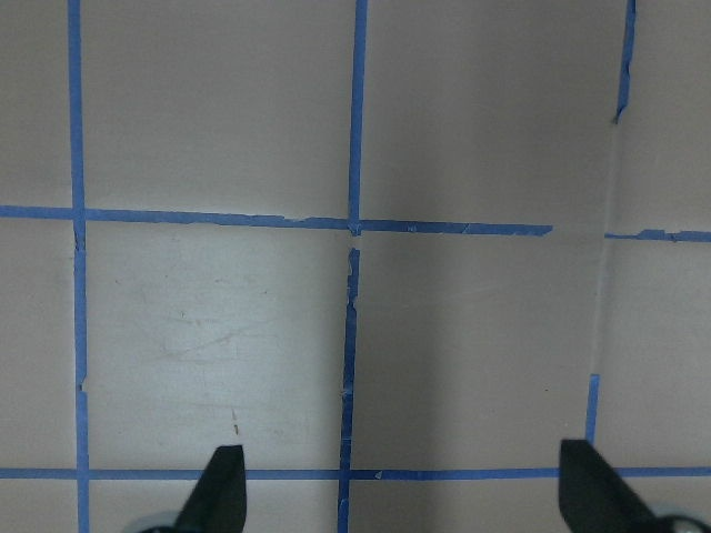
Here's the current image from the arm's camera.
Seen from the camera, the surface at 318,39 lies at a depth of 443 mm.
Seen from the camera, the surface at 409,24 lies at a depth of 448 mm.
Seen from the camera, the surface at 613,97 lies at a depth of 469 mm.
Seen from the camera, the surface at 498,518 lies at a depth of 510 mm.
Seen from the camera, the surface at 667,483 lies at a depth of 520 mm.
